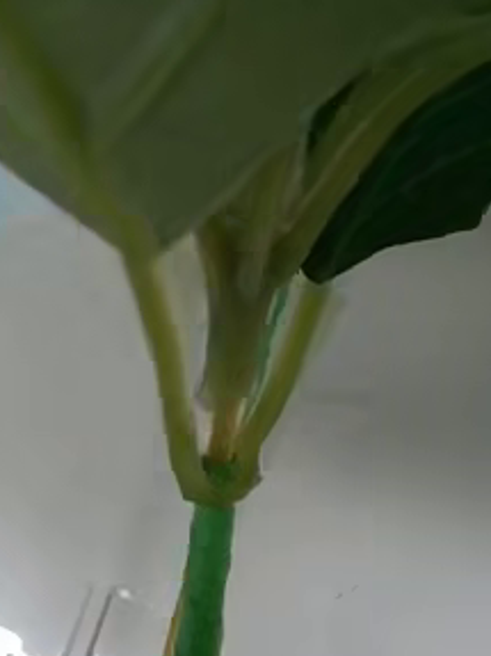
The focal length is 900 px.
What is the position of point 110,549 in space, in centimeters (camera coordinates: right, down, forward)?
(-2.9, 4.7, 19.3)

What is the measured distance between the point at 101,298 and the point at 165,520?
1.93 inches

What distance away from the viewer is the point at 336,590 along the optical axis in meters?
0.19

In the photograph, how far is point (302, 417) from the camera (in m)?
0.19

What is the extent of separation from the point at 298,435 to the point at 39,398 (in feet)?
0.18

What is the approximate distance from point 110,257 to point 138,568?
0.07 metres

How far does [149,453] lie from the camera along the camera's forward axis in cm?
19.1

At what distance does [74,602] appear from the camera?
0.19 metres

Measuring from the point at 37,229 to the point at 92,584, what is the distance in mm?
77

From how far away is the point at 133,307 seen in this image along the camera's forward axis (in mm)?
189

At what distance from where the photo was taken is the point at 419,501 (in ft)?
0.61

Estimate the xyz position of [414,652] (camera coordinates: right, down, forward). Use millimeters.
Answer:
(34, 66, 188)

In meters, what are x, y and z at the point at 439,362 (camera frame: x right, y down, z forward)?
(0.039, 0.007, 0.184)

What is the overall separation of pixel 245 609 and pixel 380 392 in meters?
0.05

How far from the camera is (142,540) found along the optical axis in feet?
0.63

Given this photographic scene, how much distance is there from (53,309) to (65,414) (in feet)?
0.07

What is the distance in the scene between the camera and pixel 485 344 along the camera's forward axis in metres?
0.18

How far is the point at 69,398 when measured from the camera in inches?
7.57
